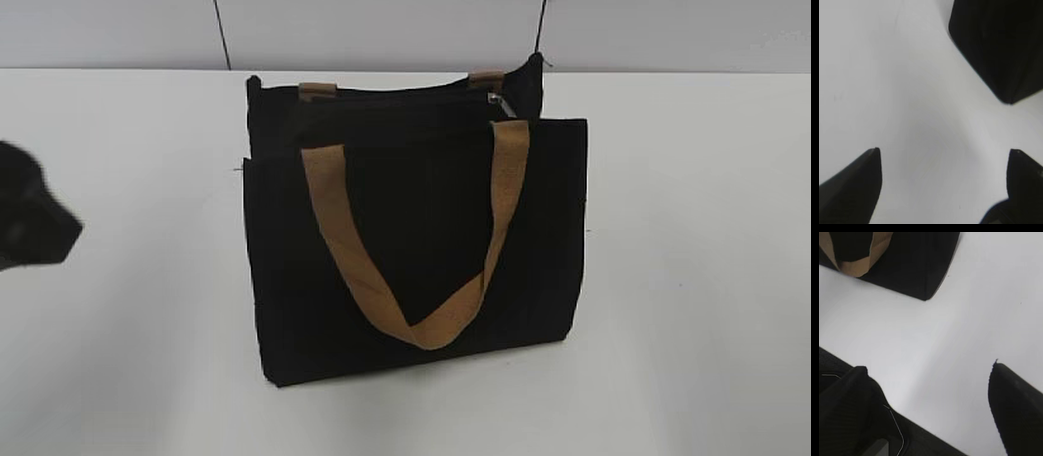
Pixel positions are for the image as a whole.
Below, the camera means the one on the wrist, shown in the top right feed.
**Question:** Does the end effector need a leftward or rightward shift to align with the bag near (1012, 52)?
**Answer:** right

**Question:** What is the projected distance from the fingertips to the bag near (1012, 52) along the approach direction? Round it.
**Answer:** 0.26 m

